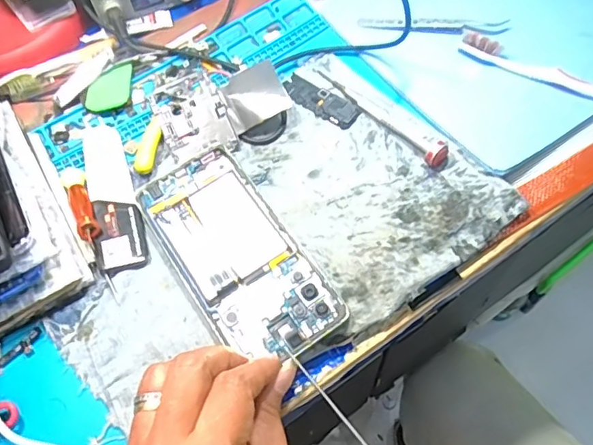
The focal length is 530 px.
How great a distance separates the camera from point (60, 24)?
44.5 centimetres

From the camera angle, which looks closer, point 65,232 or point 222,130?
point 65,232

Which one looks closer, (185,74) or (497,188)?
(497,188)

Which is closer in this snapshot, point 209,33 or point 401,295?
point 401,295

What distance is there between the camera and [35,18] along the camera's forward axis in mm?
437

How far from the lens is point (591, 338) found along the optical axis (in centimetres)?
137.8

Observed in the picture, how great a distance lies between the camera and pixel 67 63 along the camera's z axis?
447mm

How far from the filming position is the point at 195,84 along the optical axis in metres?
0.410

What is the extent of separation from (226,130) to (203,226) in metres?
0.081

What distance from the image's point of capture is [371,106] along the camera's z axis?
0.393m

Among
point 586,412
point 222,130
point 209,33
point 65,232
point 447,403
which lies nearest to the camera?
point 65,232

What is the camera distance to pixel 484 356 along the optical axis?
0.599 metres

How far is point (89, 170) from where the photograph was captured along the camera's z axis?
38.3 cm

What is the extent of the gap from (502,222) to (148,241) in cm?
23.6

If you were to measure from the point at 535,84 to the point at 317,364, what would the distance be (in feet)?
0.866

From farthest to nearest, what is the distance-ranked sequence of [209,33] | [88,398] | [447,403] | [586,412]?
[586,412], [447,403], [209,33], [88,398]

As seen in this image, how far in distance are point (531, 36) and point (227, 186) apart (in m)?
0.277

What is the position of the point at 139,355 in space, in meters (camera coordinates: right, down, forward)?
(-0.095, 0.080, 0.322)

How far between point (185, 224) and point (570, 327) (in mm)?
1353

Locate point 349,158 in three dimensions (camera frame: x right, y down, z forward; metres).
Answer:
(0.038, -0.046, 0.383)

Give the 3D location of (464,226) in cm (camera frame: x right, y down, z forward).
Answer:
(11.1, 0.3, 35.0)

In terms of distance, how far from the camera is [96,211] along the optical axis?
1.211 ft

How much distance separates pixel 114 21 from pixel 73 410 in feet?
0.989
